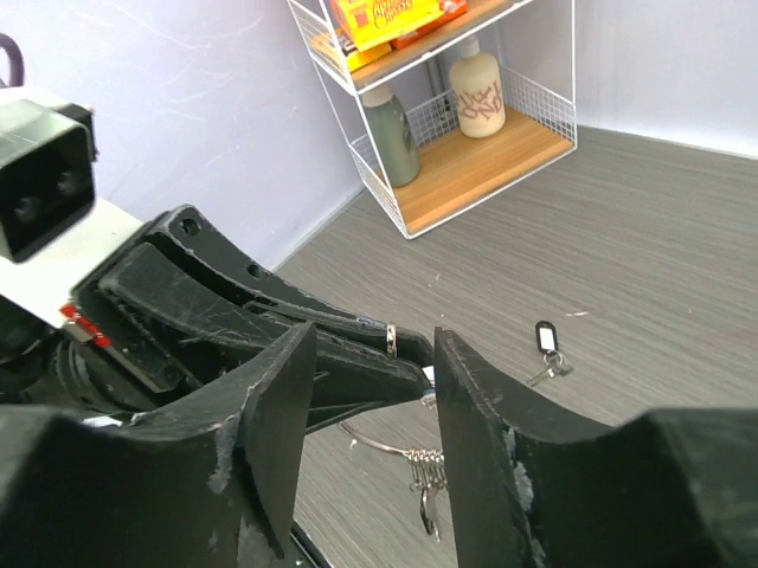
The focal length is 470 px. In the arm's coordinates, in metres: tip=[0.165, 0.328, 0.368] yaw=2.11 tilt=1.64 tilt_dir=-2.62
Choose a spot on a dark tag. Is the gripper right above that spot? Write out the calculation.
Dark tag: pixel (546, 349)
Going straight down, the gripper lands: below the picture
Gap right in the picture ~ 0.075 m
Gap up in the picture ~ 0.208 m
Picture right, in the arm's axes = (cos(yaw), sin(yaw)) = (cos(2.11), sin(2.11)) = (-0.513, 0.858)
Picture up, in the arm's axes = (-sin(yaw), cos(yaw)) = (-0.858, -0.513)
Move = gap right * picture right + gap up * picture up = 0.075 * (-0.513, 0.858) + 0.208 * (-0.858, -0.513) = (-0.217, -0.042) m
Goal = tip + move = (0.165, 0.328) + (-0.217, -0.042) = (-0.052, 0.286) m
Distance to move = sqrt((-0.217)**2 + (-0.042)**2) = 0.221 m
Lined up (within 0.02 m)? 0.221 >= 0.02, so no
